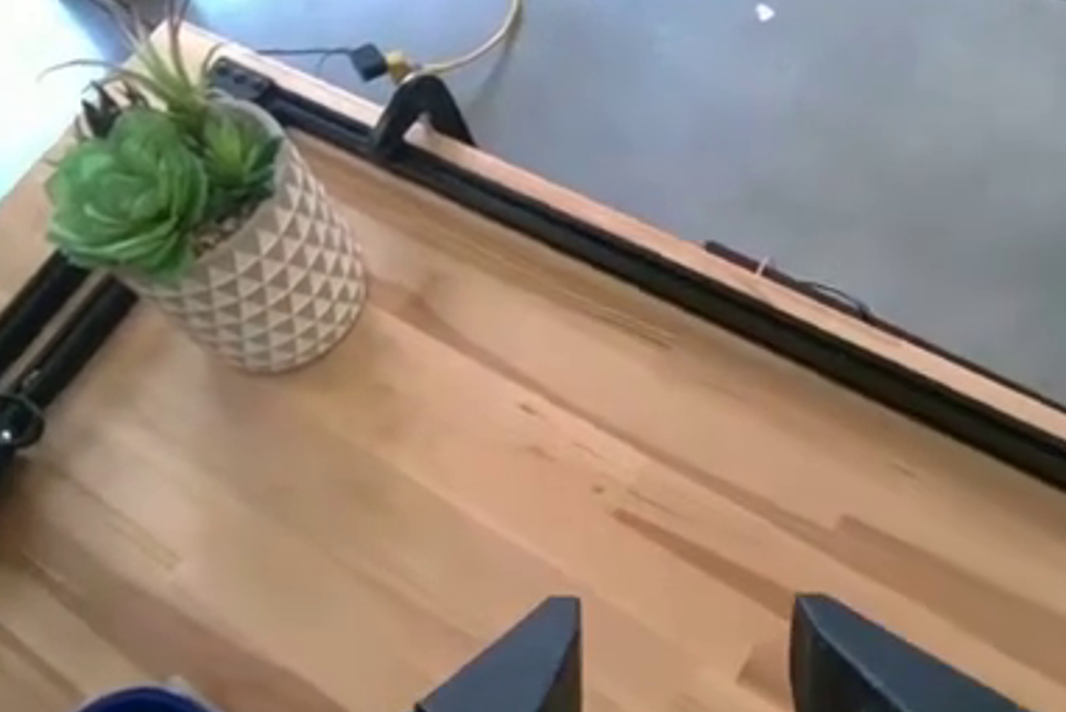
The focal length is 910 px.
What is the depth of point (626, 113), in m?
1.767
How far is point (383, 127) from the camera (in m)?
0.652
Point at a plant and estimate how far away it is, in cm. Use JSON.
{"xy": [168, 166], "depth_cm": 49.5}
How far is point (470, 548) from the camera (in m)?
0.555
